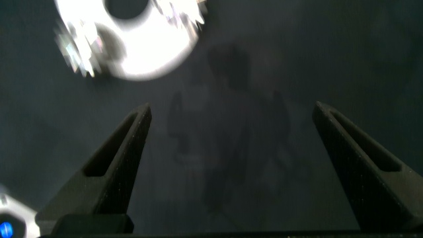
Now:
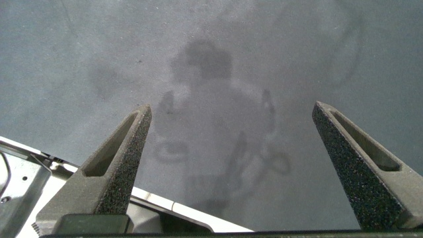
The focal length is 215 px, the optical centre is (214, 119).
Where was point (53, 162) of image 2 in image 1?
hidden
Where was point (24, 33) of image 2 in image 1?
hidden
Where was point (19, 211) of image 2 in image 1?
out of view
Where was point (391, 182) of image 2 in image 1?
on the gripper
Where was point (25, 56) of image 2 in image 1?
hidden
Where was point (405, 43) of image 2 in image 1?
out of view
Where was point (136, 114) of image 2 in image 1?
on the gripper
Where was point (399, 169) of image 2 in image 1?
on the gripper
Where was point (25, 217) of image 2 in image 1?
out of view
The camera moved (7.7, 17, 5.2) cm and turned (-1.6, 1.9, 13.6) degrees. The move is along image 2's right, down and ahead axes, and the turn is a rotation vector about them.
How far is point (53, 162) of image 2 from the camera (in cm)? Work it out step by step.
Match in image 1: hidden, so can't triangulate
Depth ≈ 34.8 cm
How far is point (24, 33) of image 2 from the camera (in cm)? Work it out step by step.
Match in image 1: hidden, so can't triangulate
Depth ≈ 20.2 cm
